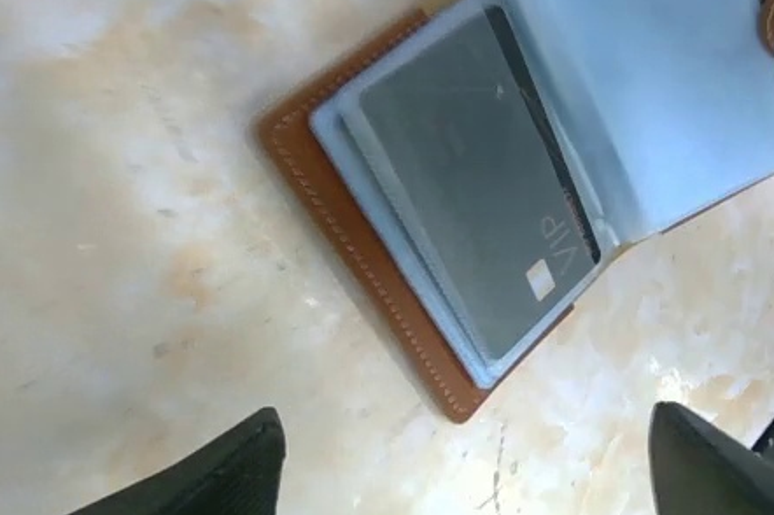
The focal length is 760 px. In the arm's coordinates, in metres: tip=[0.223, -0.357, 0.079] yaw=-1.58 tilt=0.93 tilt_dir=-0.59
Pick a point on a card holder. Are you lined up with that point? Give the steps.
Card holder: pixel (286, 132)
Where the gripper would land, going straight down: (322, 367)
Error right in the image ≈ -0.011 m
Error up in the image ≈ 0.060 m
Image right, in the arm's axes = (cos(yaw), sin(yaw)) = (cos(-1.58), sin(-1.58)) = (-0.009, -1.000)
Image up, in the arm's axes = (-sin(yaw), cos(yaw)) = (1.000, -0.009)
Move = error right × image right + error up × image up = -0.011 × (-0.009, -1.000) + 0.060 × (1.000, -0.009) = (0.060, 0.010) m
Goal = tip + move = (0.223, -0.357) + (0.060, 0.010) = (0.283, -0.347) m
Length of the move = √(0.060² + 0.010²) = 0.061 m
Lined up (within 0.02 m)? 0.061 ≥ 0.02, so no
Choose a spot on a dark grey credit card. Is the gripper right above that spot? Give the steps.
Dark grey credit card: pixel (456, 118)
Where the gripper would land, going straight down: (322, 367)
Error right in the image ≈ 0.032 m
Error up in the image ≈ 0.066 m
Image right, in the arm's axes = (cos(yaw), sin(yaw)) = (cos(-1.58), sin(-1.58)) = (-0.009, -1.000)
Image up, in the arm's axes = (-sin(yaw), cos(yaw)) = (1.000, -0.009)
Move = error right × image right + error up × image up = 0.032 × (-0.009, -1.000) + 0.066 × (1.000, -0.009) = (0.066, -0.033) m
Goal = tip + move = (0.223, -0.357) + (0.066, -0.033) = (0.289, -0.390) m
Length of the move = √(0.066² + (-0.033)²) = 0.074 m
Lined up (within 0.02 m)? 0.074 ≥ 0.02, so no
